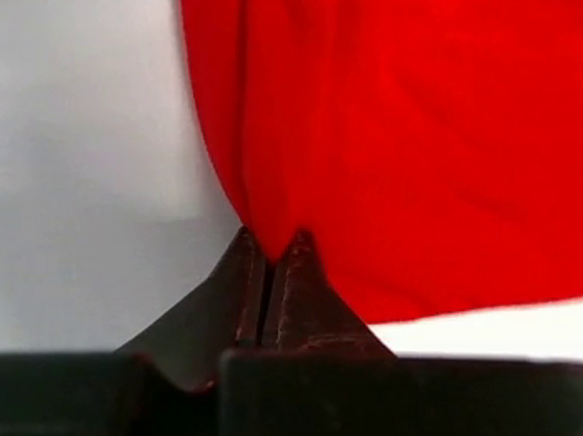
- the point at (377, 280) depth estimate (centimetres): 17.2
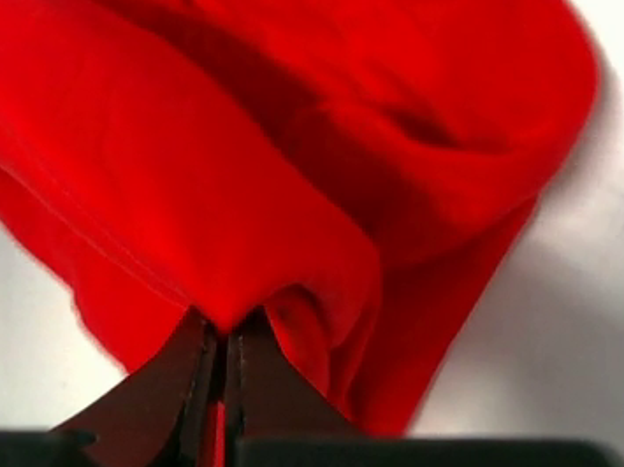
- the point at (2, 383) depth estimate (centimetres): 46.6
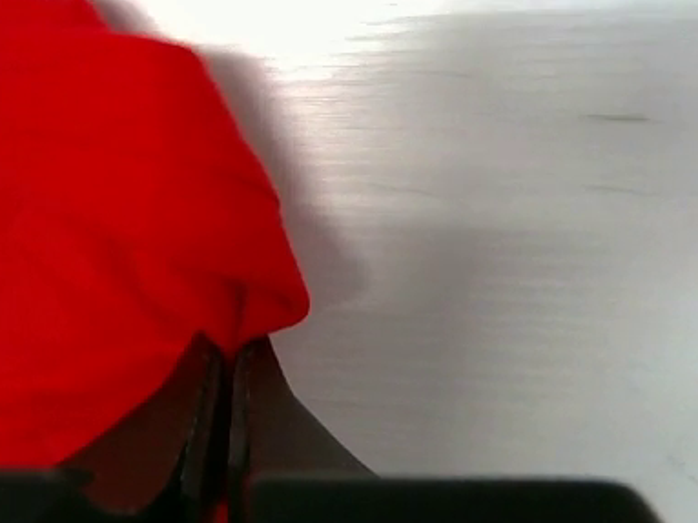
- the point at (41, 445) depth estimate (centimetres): 17.3
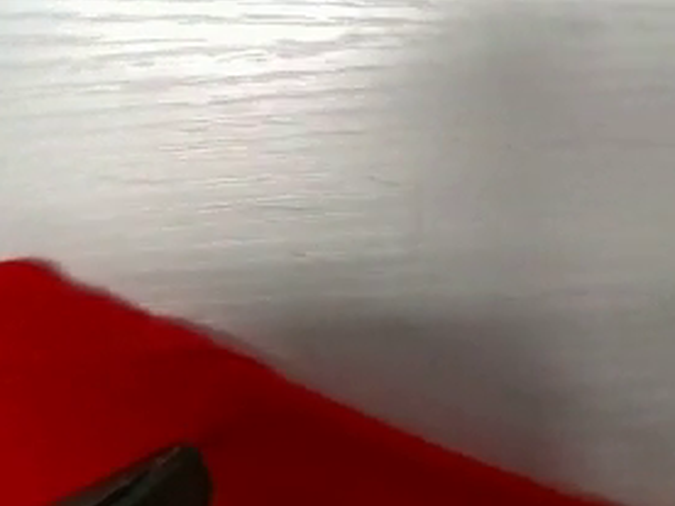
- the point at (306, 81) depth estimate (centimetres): 15.1
